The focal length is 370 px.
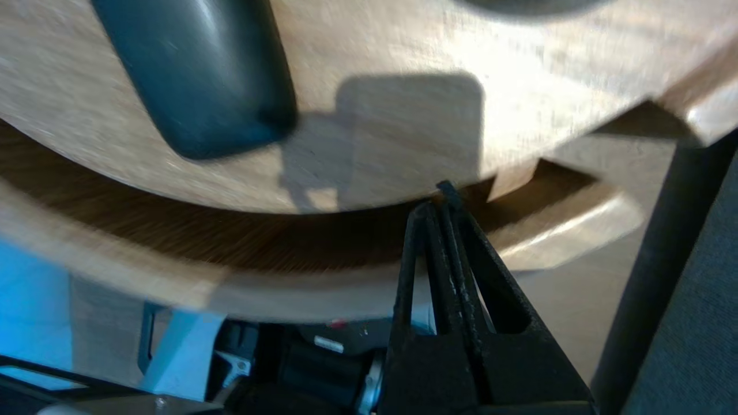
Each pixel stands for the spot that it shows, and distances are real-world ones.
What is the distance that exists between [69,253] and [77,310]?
1.017m

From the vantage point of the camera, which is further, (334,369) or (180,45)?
(334,369)

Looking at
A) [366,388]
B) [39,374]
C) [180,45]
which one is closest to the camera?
[180,45]

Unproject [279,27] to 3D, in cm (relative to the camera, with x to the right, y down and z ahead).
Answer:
(-3.1, -6.2, 12.8)

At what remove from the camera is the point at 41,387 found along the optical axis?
0.337 metres

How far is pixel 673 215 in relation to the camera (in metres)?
0.652

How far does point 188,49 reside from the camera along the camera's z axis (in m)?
0.114

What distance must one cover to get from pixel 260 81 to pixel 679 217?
0.785m

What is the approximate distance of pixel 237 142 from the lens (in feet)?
0.423

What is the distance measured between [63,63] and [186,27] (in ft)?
0.188

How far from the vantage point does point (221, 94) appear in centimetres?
12.1

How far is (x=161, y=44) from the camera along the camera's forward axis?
11.3 centimetres

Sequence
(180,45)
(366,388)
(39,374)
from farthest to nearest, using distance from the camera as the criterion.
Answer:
(366,388)
(39,374)
(180,45)

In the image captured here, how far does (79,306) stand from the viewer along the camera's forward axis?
0.905 m

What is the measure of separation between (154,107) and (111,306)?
989 mm

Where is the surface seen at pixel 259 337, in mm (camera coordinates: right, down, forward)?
(-177, 204, 591)

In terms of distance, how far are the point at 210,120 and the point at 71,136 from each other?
0.069 metres

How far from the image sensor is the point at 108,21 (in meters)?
0.115

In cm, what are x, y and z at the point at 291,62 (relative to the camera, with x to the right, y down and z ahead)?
(-2.8, -5.2, 13.2)

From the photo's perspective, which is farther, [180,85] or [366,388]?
[366,388]

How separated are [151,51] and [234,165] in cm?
4.7

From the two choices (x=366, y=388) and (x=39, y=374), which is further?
(x=366, y=388)

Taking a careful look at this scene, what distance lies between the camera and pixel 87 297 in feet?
2.939
